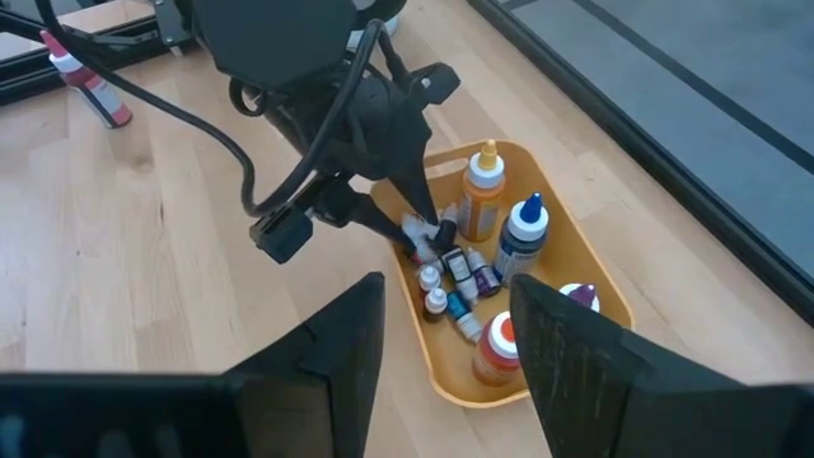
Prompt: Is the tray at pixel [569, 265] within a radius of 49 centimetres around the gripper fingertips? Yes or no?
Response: yes

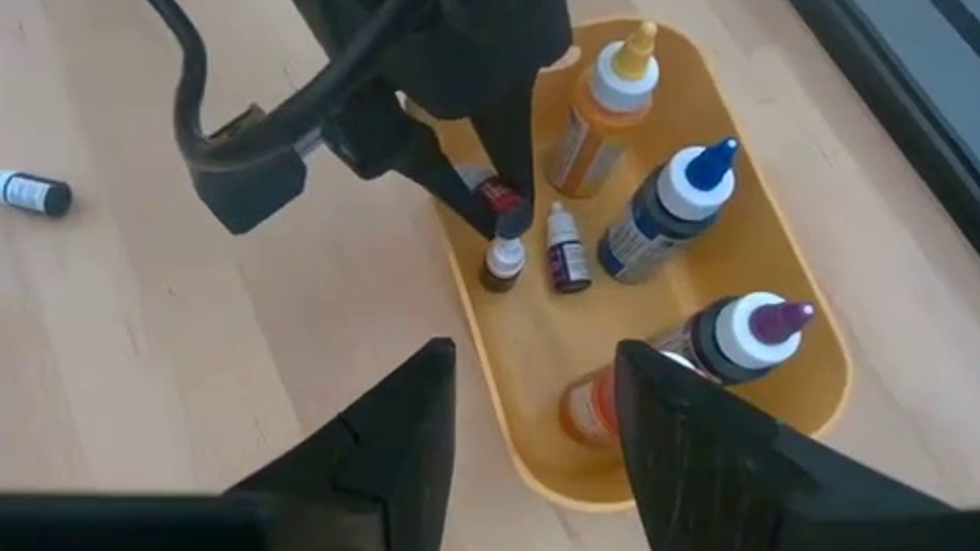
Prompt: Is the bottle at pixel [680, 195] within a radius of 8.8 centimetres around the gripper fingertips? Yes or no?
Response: no

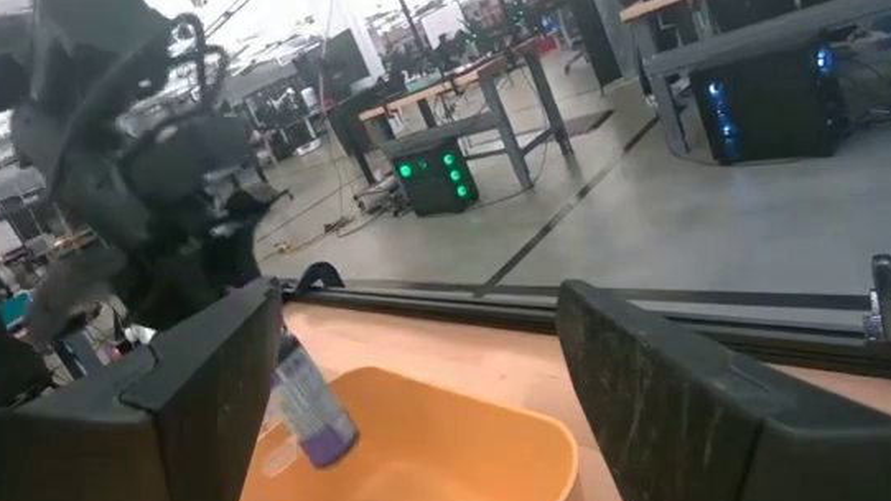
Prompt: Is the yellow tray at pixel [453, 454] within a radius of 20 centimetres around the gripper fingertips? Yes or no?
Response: no

